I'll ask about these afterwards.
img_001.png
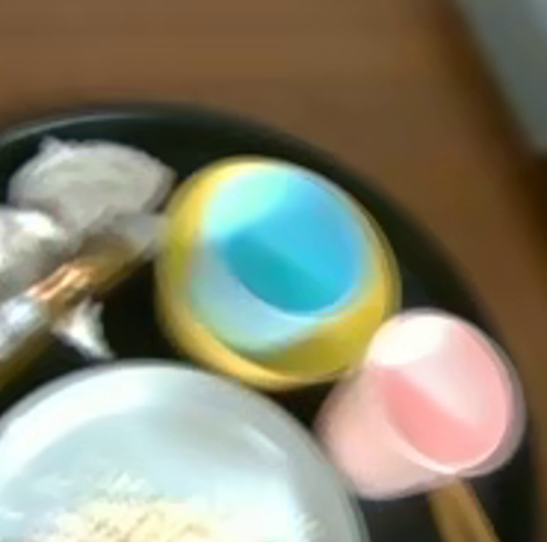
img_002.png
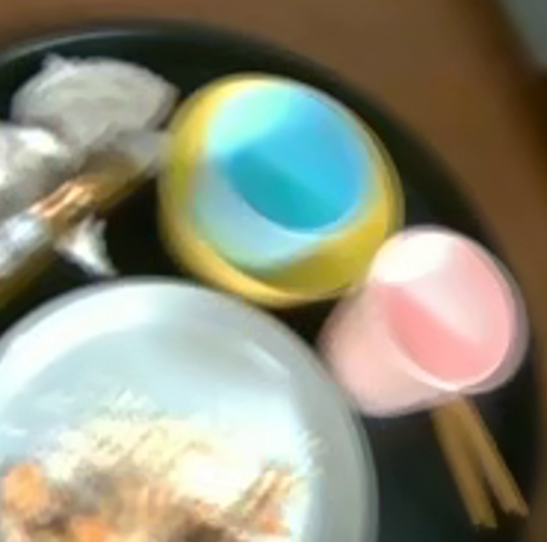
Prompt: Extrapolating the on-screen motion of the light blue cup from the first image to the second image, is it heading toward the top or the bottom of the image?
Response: the top

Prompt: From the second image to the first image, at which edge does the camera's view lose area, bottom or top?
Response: bottom

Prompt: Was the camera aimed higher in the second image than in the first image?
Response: no

